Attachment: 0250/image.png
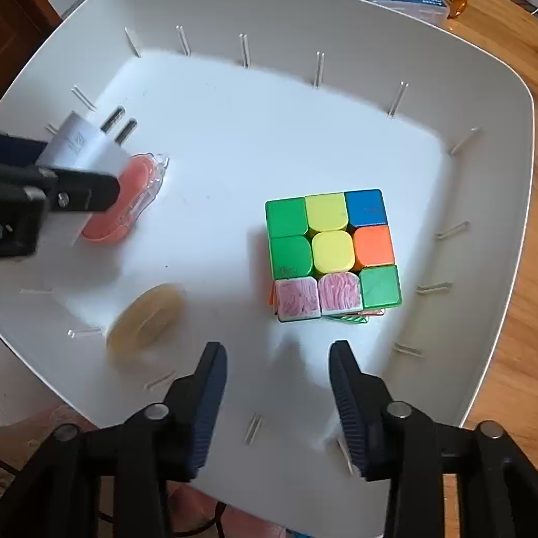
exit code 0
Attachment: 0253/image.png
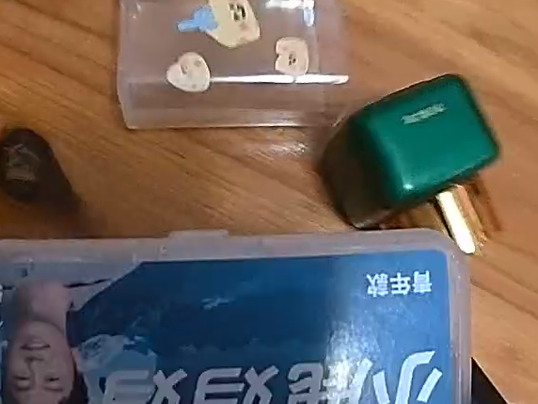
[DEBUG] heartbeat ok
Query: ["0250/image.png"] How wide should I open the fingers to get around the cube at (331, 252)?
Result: 17 millimeters
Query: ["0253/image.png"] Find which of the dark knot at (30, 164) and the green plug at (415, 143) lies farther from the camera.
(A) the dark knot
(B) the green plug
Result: A
